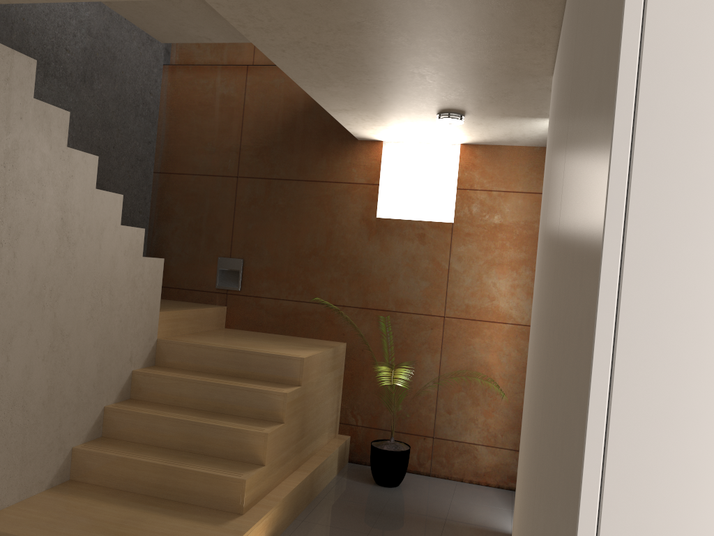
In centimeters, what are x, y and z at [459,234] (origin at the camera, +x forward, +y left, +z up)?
(466, -78, 25)

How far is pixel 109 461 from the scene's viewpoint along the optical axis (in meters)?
3.37

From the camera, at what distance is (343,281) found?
4881 millimetres

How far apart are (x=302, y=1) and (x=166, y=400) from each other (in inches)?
100

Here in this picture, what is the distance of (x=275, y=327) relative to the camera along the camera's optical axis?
5016mm

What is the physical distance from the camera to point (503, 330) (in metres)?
4.57

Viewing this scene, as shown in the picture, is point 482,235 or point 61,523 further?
point 482,235

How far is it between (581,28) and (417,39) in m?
1.49

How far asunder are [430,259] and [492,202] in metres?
0.63

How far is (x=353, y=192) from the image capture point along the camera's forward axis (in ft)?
16.0

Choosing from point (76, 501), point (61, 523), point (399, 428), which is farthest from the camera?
point (399, 428)

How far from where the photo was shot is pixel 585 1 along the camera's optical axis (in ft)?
4.05

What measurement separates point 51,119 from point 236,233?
7.08 feet

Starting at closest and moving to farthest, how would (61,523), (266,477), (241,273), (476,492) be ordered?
1. (61,523)
2. (266,477)
3. (476,492)
4. (241,273)

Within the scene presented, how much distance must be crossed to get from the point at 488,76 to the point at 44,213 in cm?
232

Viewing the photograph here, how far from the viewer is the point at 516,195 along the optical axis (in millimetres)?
4567

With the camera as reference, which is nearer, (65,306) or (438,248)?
(65,306)

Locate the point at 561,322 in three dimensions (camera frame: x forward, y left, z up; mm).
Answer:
(1107, -366, -98)

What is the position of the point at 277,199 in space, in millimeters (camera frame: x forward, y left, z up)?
(5036, 650, 559)

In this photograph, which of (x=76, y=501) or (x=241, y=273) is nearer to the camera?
(x=76, y=501)

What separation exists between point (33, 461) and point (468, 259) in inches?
121

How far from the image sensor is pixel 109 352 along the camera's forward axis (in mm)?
3679

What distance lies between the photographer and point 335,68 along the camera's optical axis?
3163 millimetres
